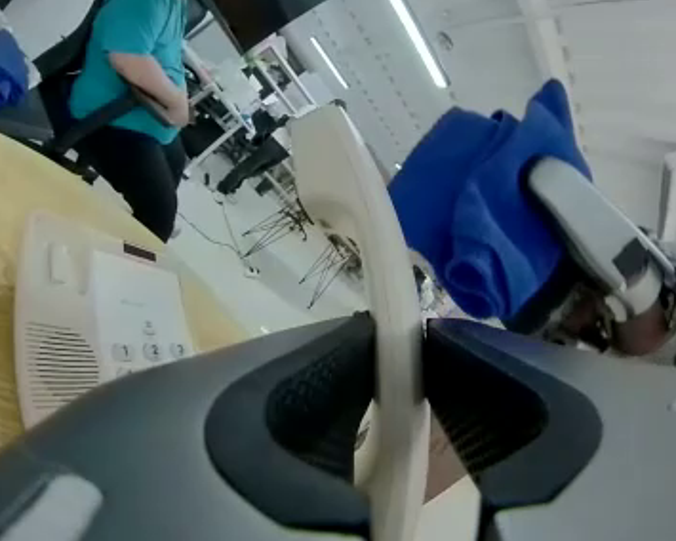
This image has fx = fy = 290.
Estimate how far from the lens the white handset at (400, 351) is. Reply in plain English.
From where the picture was taken, the white handset at (400, 351) is about 0.11 m away.
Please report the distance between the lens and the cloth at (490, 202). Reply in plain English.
Measured from the camera, the cloth at (490, 202) is 0.13 m away.
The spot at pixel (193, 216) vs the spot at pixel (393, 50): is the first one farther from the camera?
No
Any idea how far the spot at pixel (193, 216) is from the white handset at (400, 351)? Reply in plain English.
A straight line from the spot at pixel (193, 216) to the white handset at (400, 351) would be 2.54 m long.
